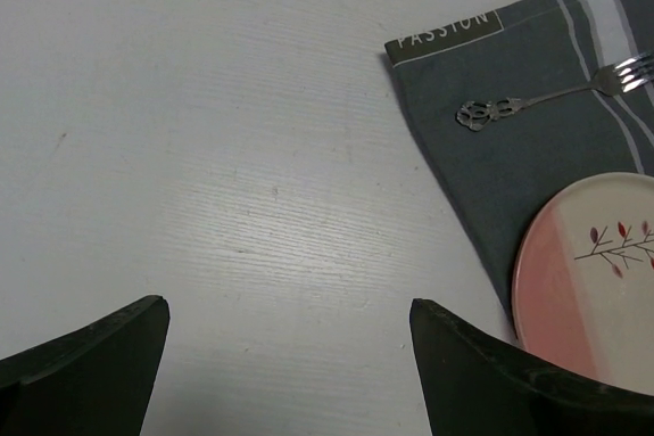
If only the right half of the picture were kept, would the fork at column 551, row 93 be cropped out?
no
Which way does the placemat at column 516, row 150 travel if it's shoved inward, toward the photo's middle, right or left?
left
